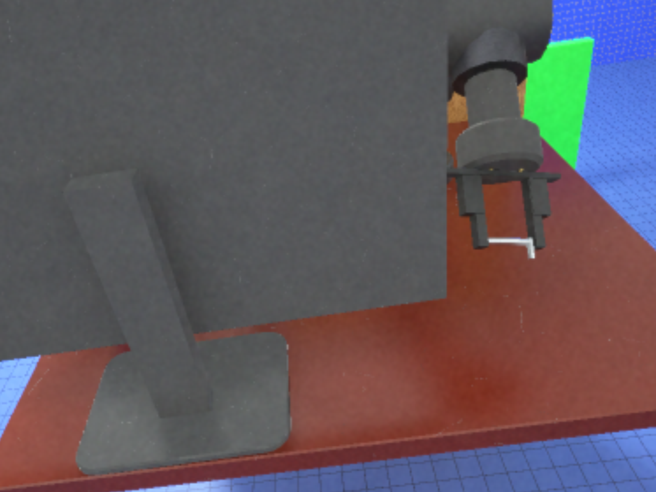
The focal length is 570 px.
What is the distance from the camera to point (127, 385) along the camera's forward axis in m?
0.629

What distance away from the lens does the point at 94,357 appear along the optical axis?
69.0 centimetres

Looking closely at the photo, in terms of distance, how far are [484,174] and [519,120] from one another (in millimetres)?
61

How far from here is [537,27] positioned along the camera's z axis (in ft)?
1.951

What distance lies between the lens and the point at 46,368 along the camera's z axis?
0.684 metres

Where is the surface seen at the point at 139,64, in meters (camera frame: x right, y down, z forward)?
(-0.139, -0.134, 0.416)

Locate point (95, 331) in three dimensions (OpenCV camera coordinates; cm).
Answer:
(-22.9, 8.5, 54.7)

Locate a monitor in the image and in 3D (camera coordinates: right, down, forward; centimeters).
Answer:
(166, 130), at (-12.8, -9.1, 44.5)

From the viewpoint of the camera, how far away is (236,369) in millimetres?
631

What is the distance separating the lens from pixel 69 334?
54.6 centimetres

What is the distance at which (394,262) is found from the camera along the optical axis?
1.752ft

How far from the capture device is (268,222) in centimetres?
49.8
